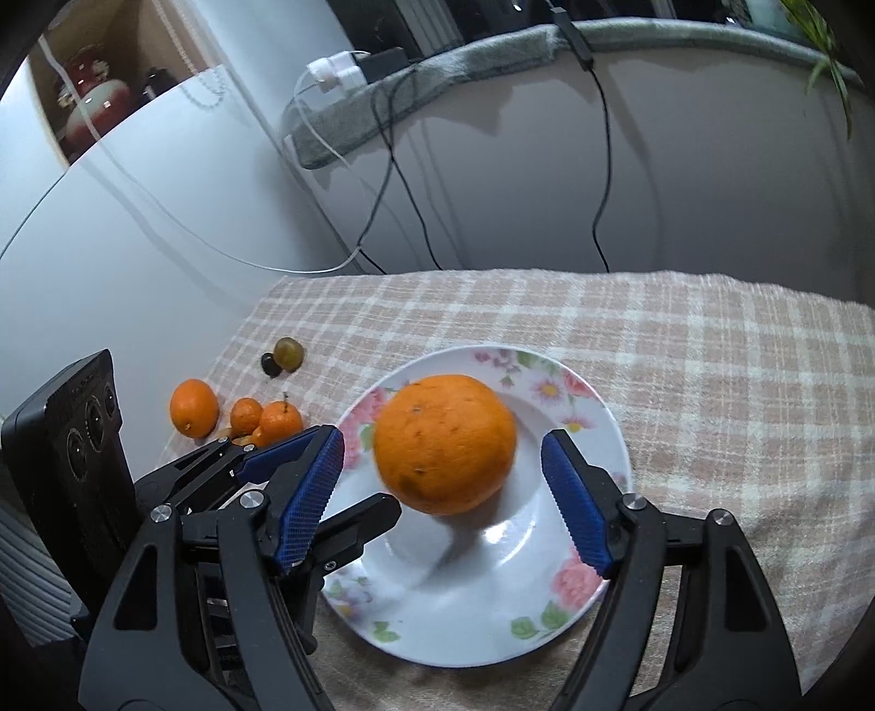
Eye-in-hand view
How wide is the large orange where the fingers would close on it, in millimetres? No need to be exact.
About 69 mm.
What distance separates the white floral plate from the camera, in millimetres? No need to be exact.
About 133 mm.
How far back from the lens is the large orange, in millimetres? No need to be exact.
About 139 mm.
